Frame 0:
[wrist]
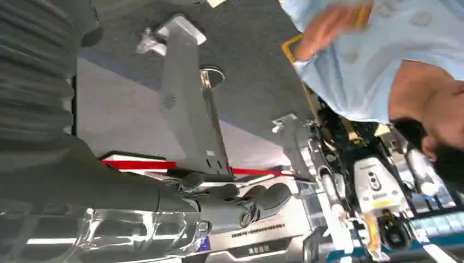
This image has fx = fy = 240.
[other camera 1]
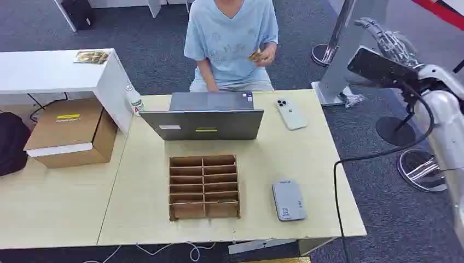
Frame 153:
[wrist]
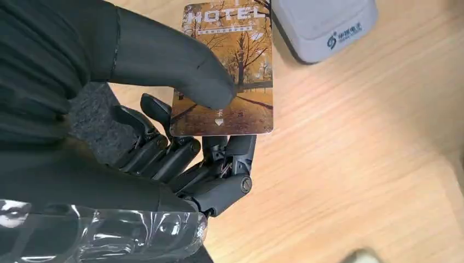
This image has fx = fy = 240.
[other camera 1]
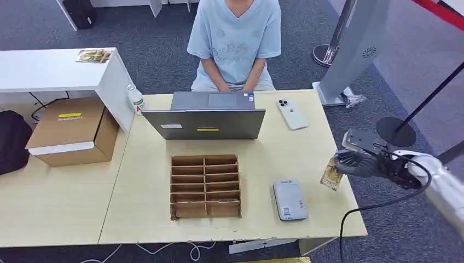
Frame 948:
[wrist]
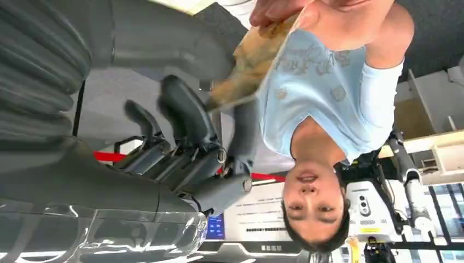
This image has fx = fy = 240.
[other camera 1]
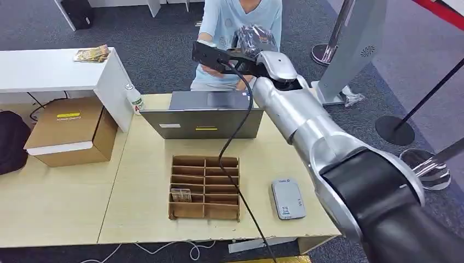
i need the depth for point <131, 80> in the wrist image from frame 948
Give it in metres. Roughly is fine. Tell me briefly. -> Point <131, 80> in the wrist image from frame 948 sits about 2.0 m away.
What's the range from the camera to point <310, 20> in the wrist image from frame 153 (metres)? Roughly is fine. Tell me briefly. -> Maybe 0.2 m.
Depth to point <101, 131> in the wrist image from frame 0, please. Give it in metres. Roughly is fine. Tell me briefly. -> Somewhere near 2.4 m.
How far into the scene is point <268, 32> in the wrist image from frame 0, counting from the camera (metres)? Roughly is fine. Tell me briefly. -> Somewhere near 1.8 m.
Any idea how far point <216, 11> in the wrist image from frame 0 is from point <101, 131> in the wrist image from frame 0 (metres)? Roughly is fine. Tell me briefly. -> About 1.7 m, straight-line.
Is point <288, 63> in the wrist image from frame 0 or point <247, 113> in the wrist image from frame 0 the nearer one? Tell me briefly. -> point <288, 63> in the wrist image from frame 0
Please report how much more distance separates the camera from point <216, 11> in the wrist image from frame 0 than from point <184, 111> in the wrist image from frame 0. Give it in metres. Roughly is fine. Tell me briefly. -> Roughly 0.2 m farther from the camera.
